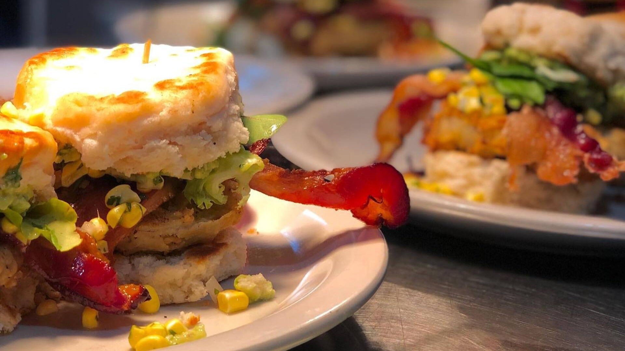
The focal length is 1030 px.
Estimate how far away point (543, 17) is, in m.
0.477
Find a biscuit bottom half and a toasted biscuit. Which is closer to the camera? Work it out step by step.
Biscuit bottom half: pixel (186, 266), depth ≈ 34.0 cm
Toasted biscuit: pixel (135, 105), depth ≈ 30.9 cm
Depths: 30.9 < 34.0
Closer: toasted biscuit
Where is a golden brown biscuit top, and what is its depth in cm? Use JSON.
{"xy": [122, 75], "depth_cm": 33.2}
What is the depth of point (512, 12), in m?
0.491
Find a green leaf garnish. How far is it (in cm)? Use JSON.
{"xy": [508, 77], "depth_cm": 48.1}
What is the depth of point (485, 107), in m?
0.485
